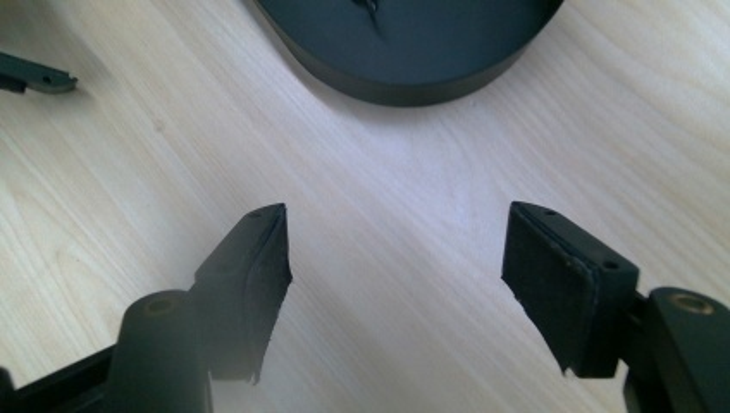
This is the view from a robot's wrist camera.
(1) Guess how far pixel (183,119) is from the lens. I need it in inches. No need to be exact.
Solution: 8 in.
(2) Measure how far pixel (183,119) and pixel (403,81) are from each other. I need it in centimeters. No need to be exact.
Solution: 12 cm.
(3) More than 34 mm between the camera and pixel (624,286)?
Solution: Yes.
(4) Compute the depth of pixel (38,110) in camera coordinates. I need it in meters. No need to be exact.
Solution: 0.20 m.
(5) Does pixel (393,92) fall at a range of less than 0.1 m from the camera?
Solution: No.
